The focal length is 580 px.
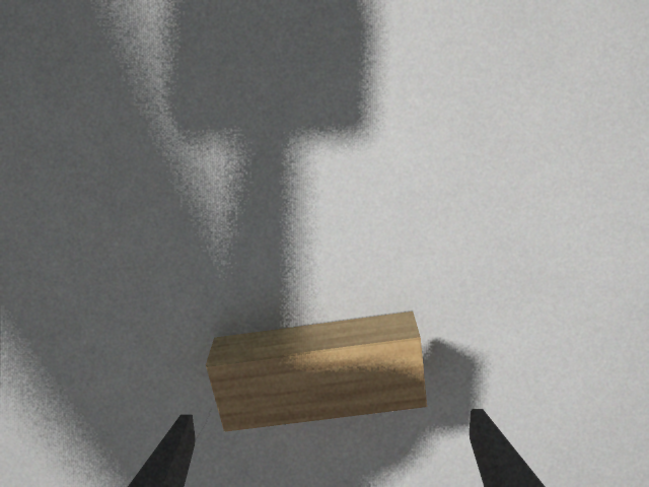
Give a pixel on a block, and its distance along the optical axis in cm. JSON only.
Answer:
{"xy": [317, 371], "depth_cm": 15.5}

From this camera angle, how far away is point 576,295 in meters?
0.162

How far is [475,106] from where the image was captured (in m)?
0.141

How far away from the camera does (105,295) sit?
0.530 feet

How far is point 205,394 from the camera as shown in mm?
175

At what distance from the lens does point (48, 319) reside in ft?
0.540

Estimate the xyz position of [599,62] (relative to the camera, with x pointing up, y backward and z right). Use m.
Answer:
(0.043, -0.137, 0.066)

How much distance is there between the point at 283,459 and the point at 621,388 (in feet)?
0.351

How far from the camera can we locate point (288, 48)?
5.35 inches

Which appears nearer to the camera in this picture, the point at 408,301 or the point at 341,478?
the point at 408,301

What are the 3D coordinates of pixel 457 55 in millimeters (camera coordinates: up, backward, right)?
(45, -137, 32)

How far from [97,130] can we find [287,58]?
1.99 inches

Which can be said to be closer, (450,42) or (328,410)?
(450,42)

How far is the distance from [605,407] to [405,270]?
0.080m

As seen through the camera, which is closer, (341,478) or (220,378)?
(220,378)

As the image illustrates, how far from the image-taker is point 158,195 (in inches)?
5.91

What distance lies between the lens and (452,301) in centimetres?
16.3

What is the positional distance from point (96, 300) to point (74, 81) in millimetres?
60
